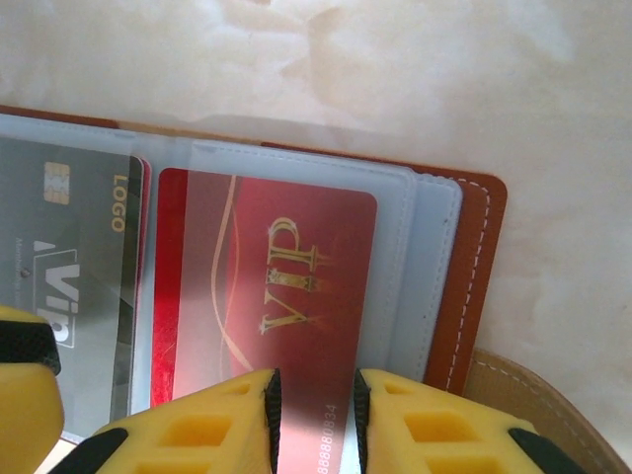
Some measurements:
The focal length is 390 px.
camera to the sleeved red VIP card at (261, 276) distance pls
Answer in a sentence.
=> That's 93 millimetres.
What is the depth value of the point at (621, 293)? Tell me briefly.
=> 84 millimetres from the camera.
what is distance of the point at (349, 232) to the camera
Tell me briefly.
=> 87 millimetres or so.
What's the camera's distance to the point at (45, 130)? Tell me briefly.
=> Somewhere near 108 millimetres.
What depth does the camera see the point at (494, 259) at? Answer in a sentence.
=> It's roughly 90 millimetres from the lens.
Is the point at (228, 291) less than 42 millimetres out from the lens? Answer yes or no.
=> No.
